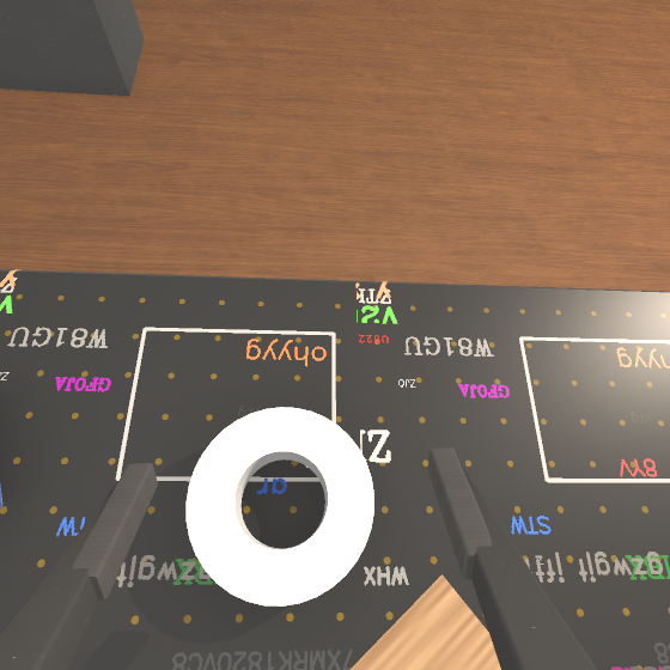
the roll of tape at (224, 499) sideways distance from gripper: Left 1.0 in.
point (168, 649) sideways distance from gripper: Left 1.8 in.
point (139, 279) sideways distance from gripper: Left 2.9 in.
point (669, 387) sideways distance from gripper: Right 6.5 in.
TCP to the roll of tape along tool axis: 1.1 in.
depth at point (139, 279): 8.2 in.
